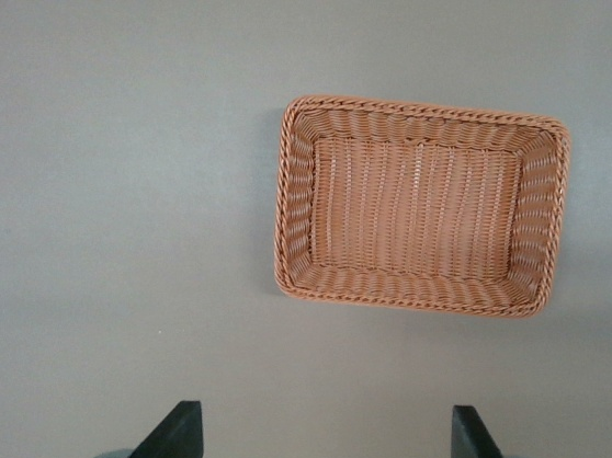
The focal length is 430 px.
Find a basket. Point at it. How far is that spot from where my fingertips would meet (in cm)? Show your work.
Where the fingertips would meet: pixel (327, 428), depth ≈ 16.4 cm
Basket: pixel (415, 205), depth ≈ 57.0 cm
Forward = object depth - fingertip depth = 57.0 - 16.4 = 40.6 cm
Right of the fingertips ≈ 9.2 cm
Down from the fingertips ≈ -14.6 cm
Distance = √(forward² + right² + down²) = √(40.6² + 9.2² + (-14.6)²) = 44.1 cm
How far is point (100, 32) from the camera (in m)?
0.543
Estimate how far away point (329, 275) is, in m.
0.568
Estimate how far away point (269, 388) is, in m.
0.613
